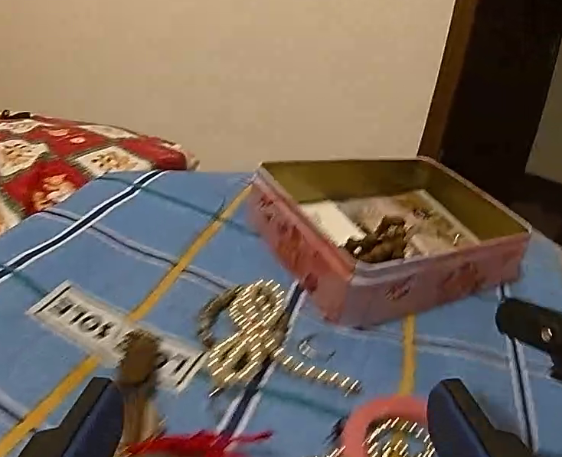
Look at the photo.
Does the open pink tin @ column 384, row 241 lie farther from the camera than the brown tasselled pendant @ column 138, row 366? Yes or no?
Yes.
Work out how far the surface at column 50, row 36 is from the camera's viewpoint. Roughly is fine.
Looks like 139 centimeters.
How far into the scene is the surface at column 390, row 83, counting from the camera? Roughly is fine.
It's about 134 centimeters away.
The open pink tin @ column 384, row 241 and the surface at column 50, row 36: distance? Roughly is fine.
About 155 centimeters.
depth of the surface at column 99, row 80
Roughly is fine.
145 centimeters from the camera.
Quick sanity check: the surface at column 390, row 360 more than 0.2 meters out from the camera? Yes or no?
Yes.
